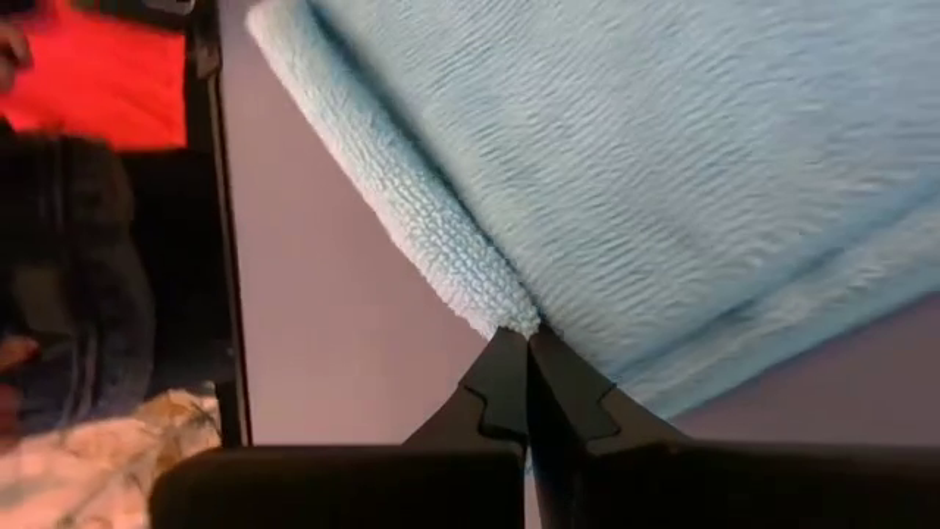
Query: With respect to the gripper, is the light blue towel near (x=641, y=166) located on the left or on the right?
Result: Right
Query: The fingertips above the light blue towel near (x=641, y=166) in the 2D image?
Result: No
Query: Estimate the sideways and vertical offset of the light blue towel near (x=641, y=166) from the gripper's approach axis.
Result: Right 1.0 inches; up 1.6 inches
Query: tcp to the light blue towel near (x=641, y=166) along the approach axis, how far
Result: About 0.2 inches
